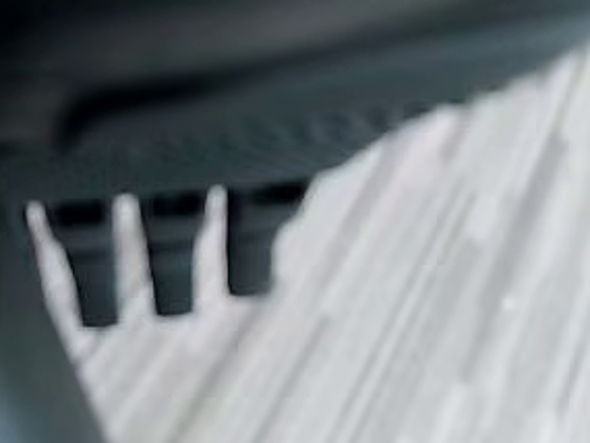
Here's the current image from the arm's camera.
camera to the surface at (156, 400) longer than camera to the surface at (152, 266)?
yes
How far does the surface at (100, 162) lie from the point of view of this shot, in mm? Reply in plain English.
65 mm, roughly.
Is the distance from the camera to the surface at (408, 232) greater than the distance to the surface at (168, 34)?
yes
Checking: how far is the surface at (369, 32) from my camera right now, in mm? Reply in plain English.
It's about 56 mm away.
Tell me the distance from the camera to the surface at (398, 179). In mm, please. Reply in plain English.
Roughly 686 mm from the viewpoint.
